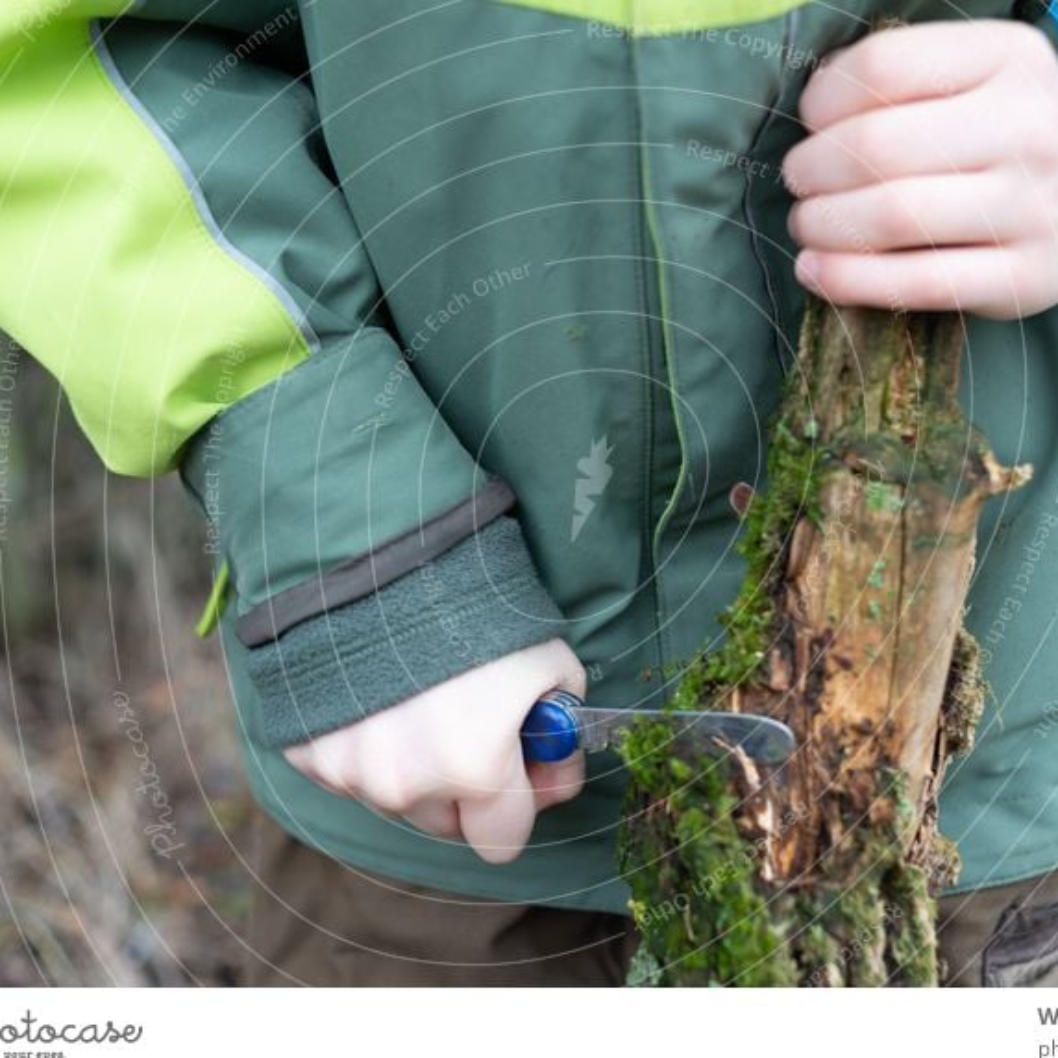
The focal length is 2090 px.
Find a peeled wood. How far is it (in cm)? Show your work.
Pixel: (833, 677)
Edges: (766, 983), (910, 317)
Span in pixels = √((910 − 766)² + (983 − 317)²) = 681 px
Physical span ≈ 20.9 cm
Distance = focal length × physical span / span in pixels = 2090 × 20.9 / 681 = 64.1 cm
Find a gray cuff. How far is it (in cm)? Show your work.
Pixel: (405, 639)
Edges: (261, 709), (535, 572)
Span in pixels = √((535 − 261)² + (709 − 572)²) = 306 px
Physical span ≈ 9.8 cm
Distance = focal length × physical span / span in pixels = 2090 × 9.8 / 306 = 66.9 cm
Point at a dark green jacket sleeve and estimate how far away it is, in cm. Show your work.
Pixel: (328, 431)
Edges: (206, 32), (411, 692)
Span in pixels = √((411 − 206)² + (692 − 32)²) = 691 px
Physical span ≈ 22.5 cm
Distance = focal length × physical span / span in pixels = 2090 × 22.5 / 691 = 68.1 cm
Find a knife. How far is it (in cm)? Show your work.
Pixel: (600, 724)
Edges: (526, 724), (792, 735)
Span in pixels = √((792 − 526)² + (735 − 724)²) = 266 px
Physical span ≈ 8.6 cm
Distance = focal length × physical span / span in pixels = 2090 × 8.6 / 266 = 67.6 cm
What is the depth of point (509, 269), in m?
0.687
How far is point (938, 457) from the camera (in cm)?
62.1
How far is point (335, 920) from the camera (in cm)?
82.1
